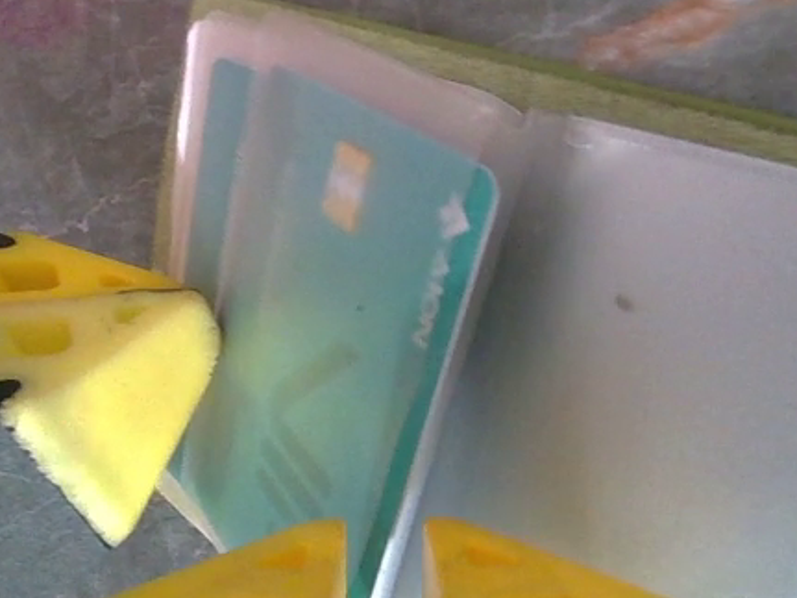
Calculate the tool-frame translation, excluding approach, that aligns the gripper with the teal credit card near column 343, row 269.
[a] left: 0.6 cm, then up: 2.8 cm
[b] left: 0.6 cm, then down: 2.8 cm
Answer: a
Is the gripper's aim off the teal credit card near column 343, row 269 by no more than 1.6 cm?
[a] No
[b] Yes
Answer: a
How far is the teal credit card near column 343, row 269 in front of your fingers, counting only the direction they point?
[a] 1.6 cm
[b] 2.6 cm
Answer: b
